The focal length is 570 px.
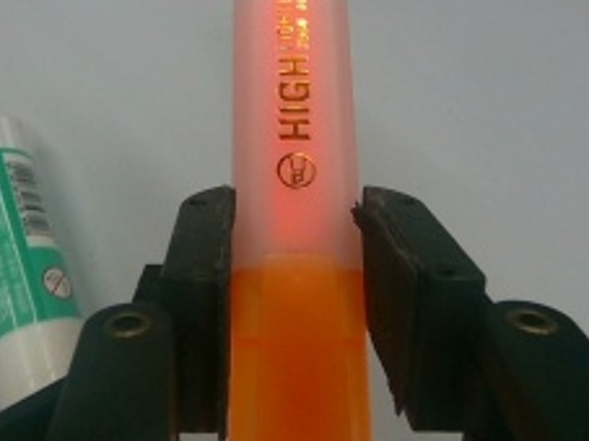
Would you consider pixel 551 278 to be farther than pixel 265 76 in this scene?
Yes

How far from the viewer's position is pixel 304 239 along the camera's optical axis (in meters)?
0.084

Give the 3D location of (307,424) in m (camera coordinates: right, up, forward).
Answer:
(0.002, -0.028, 0.080)

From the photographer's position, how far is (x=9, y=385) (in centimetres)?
13.2

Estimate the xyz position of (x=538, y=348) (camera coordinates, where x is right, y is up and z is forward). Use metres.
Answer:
(0.027, -0.015, 0.067)

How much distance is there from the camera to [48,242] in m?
0.150

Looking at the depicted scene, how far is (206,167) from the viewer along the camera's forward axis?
194 mm

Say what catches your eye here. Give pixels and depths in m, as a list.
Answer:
- orange highlighter (291,151): 0.088 m

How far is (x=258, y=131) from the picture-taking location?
89 mm

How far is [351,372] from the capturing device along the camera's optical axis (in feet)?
0.269

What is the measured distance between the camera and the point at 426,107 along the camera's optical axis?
8.78 inches

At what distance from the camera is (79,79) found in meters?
0.201

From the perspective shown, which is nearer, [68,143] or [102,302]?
[102,302]

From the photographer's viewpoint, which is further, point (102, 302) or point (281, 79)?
point (102, 302)

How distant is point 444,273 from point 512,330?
0.010m

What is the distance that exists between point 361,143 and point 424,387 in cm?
14.3

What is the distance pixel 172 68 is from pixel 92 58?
0.101 ft
